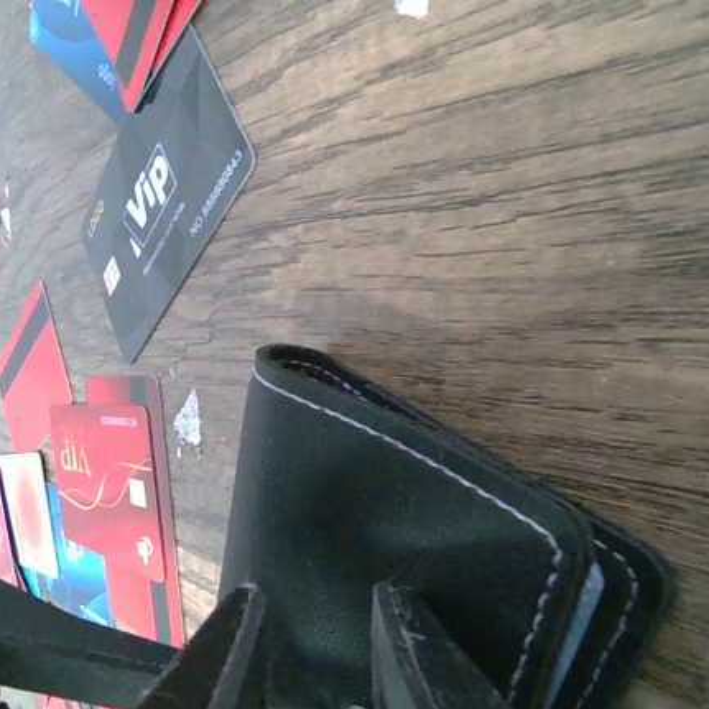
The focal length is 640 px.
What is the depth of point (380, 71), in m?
0.110
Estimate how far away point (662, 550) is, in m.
0.083
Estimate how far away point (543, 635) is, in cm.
7.6
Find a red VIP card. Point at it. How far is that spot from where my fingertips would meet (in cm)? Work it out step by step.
Where the fingertips would meet: at (321, 626), depth ≈ 9.5 cm
Red VIP card: at (104, 459), depth ≈ 21.8 cm
Ahead = object depth - fingertip depth = 21.8 - 9.5 = 12.3 cm
Right of the fingertips ≈ -7.2 cm
Down from the fingertips ≈ -1.2 cm
Straight-line distance = √(ahead² + right² + down²) = √(12.3² + (-7.2)² + (-1.2)²) = 14.3 cm
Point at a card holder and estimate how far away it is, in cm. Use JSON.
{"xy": [359, 492], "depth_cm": 9.8}
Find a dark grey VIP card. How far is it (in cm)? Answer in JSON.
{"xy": [180, 165], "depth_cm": 16.1}
